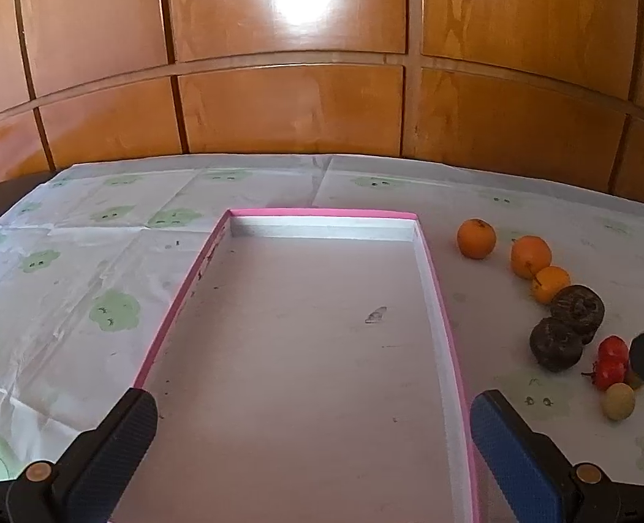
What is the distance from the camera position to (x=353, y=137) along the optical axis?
580 mm

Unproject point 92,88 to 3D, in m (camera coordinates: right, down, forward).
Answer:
(-0.443, -0.345, 0.579)

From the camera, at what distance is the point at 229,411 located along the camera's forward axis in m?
0.219

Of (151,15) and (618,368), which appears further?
(151,15)

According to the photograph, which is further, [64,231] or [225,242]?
[64,231]

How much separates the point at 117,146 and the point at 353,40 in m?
0.492

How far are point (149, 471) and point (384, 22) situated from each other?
0.582 m

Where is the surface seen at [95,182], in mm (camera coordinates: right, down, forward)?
(-390, -142, 559)

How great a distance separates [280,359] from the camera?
254mm

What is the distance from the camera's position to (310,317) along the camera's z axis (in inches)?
11.28

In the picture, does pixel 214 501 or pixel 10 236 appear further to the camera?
pixel 10 236

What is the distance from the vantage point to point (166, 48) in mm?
526

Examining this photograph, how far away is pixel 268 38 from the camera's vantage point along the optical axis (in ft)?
1.650

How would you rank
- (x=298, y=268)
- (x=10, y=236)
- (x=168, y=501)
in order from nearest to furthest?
(x=168, y=501), (x=298, y=268), (x=10, y=236)

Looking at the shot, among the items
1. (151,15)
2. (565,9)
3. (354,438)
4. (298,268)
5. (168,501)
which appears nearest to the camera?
(168,501)

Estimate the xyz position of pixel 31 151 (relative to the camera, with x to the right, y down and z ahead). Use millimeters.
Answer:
(-696, -276, 680)

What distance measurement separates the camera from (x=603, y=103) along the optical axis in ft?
1.468

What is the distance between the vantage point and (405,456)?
0.193 metres

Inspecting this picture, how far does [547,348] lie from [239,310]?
239 mm

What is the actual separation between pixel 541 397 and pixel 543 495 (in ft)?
0.660

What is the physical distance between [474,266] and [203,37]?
52.7cm

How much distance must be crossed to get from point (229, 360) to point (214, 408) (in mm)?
41

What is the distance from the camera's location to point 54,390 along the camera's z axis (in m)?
0.225
